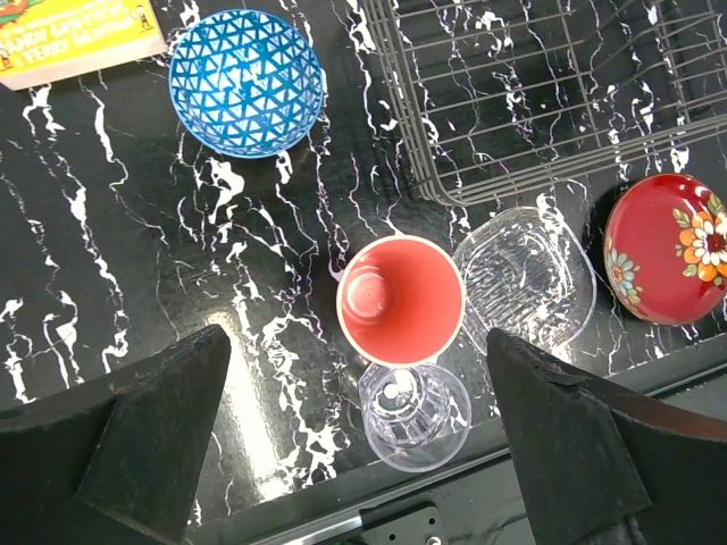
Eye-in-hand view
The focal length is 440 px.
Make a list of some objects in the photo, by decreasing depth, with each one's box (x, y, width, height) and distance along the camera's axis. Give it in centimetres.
- red floral bowl: [604, 174, 123, 152]; 46.6 cm
- clear plastic container: [454, 207, 142, 146]; 44.5 cm
- metal wire dish rack: [364, 0, 363, 206]; 44.1 cm
- clear drinking glass: [359, 364, 112, 108]; 42.0 cm
- orange mug: [336, 235, 130, 132]; 40.8 cm
- blue patterned bowl: [169, 9, 155, 149]; 39.0 cm
- yellow book: [0, 0, 167, 90]; 35.1 cm

